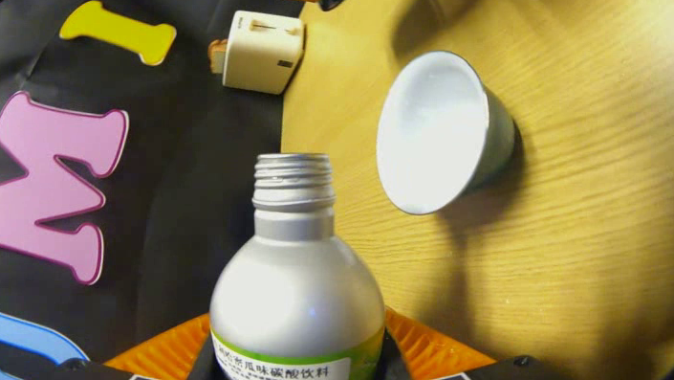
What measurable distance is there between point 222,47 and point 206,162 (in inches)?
11.10

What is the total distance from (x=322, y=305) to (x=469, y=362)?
63 mm

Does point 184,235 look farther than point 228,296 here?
Yes

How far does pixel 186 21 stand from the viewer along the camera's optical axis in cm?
50.3

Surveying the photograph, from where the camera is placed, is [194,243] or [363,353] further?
[194,243]

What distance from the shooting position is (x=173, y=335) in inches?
3.94

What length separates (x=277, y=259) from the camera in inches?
3.65

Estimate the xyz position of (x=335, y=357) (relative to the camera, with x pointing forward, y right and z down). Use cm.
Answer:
(8.3, 0.1, 6.0)

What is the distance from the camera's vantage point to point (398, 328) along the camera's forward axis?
0.117m

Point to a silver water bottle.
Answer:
[295, 280]

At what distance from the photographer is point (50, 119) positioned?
1.231ft

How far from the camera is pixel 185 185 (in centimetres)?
51.8

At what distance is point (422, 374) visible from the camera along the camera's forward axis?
0.084 metres

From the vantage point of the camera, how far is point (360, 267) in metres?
0.105

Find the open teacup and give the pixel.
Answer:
(442, 133)

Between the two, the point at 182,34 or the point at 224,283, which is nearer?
the point at 224,283

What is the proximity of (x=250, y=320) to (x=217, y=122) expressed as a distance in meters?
0.568

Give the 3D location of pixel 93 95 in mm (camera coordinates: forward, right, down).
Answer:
(440, -483, -211)

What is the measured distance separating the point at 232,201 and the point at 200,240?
107mm
